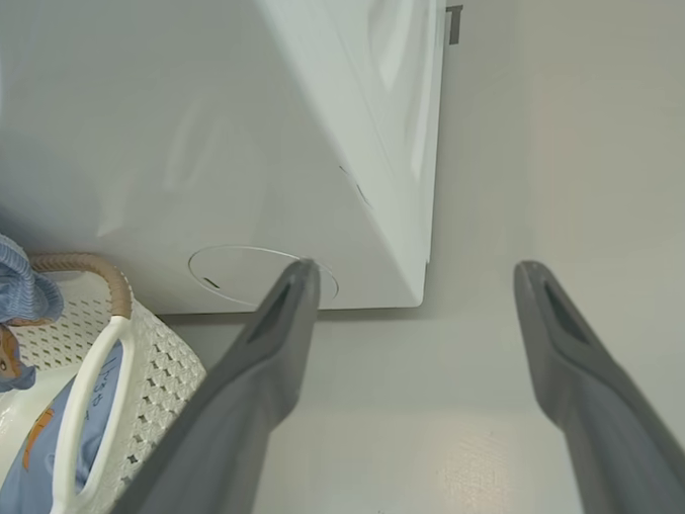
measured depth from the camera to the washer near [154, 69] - 8.8 inches
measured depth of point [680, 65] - 19.0 inches
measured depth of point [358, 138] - 10.8 inches
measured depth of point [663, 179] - 16.3 inches
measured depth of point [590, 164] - 17.7 inches
